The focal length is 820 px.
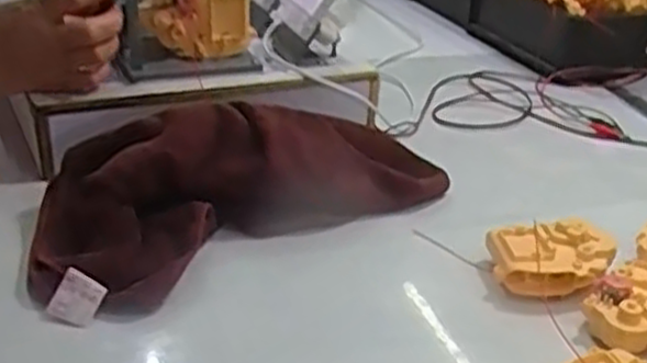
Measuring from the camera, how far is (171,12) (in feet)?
2.383

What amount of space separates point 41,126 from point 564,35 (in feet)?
2.012

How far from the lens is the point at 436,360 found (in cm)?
54.6

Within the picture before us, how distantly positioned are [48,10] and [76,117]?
93 mm

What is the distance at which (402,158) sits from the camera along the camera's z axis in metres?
0.695

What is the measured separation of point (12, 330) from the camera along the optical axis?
56.4 centimetres

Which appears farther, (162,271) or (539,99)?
(539,99)

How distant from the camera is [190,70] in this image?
2.608 feet

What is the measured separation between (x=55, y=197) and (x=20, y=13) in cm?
14.5

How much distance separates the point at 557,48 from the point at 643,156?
21.5 cm

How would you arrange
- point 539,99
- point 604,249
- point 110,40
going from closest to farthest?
1. point 604,249
2. point 110,40
3. point 539,99

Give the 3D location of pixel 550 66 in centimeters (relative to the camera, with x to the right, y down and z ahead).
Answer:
(28.8, -14.6, 102.1)

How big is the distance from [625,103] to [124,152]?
0.631 m

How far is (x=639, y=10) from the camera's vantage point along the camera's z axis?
1.021 metres

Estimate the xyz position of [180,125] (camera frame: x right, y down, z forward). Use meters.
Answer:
(-0.104, -0.041, 0.630)

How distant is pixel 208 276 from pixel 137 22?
23.3 centimetres

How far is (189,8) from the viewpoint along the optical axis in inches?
28.96

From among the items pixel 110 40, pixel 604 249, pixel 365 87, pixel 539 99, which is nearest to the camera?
pixel 604 249

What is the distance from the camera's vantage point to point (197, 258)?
0.629 meters

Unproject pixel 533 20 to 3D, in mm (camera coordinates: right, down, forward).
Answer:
(263, -202, 1014)

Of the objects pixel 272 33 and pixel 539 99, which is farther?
pixel 539 99

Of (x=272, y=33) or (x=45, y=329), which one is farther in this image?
(x=272, y=33)

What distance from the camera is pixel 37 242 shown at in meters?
0.606
